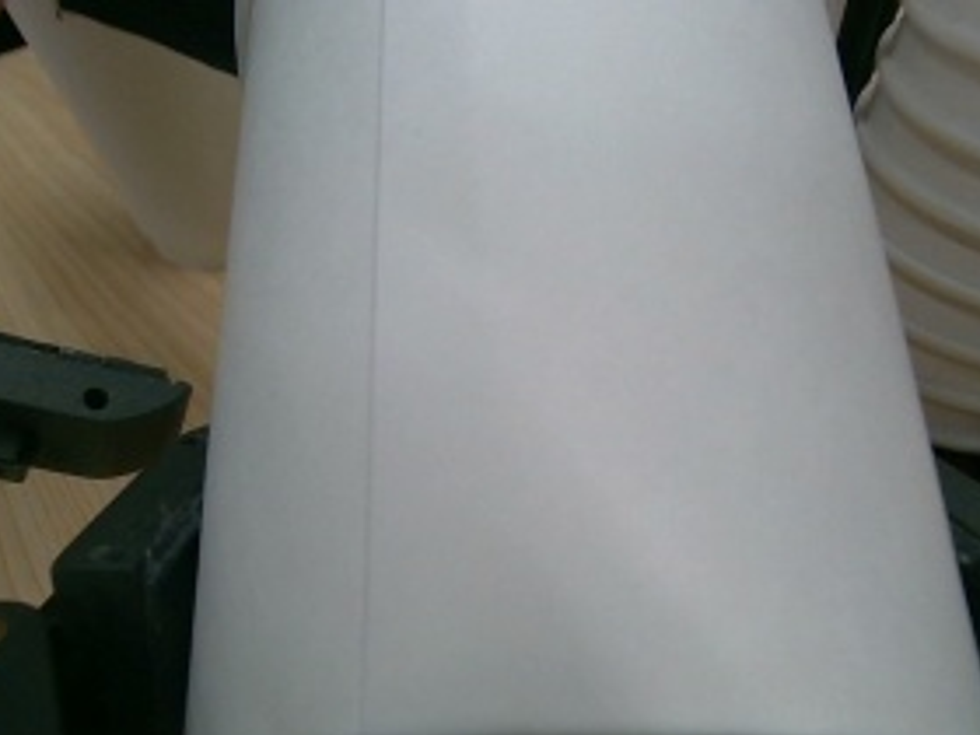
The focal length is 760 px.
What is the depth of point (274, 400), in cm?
6.1
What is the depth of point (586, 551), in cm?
5.1
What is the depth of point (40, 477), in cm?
21.3
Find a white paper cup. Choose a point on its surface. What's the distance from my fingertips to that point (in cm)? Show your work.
Where the fingertips would meet: at (527, 463), depth ≈ 11.2 cm
White paper cup: at (586, 351), depth ≈ 5.5 cm
Forward = object depth - fingertip depth = 5.5 - 11.2 = -5.7 cm
Right of the fingertips ≈ 0.0 cm
Down from the fingertips ≈ -1.1 cm
Straight-line distance = sqrt(forward^2 + right^2 + down^2) = sqrt((-5.7)^2 + 0.0^2 + (-1.1)^2) = 5.8 cm
